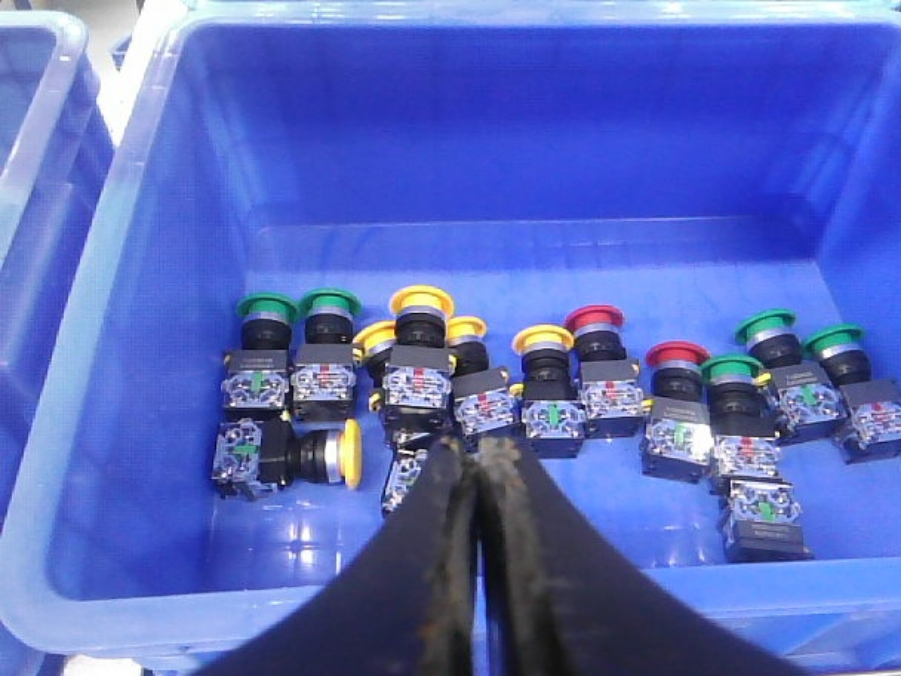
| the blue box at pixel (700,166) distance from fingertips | 0.433 m |
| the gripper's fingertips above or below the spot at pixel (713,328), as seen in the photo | below |
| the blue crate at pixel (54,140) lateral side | left |
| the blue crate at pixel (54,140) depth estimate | 0.344 m |
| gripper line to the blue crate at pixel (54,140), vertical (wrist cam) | up 0.032 m |
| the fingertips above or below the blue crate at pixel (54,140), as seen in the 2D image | below |
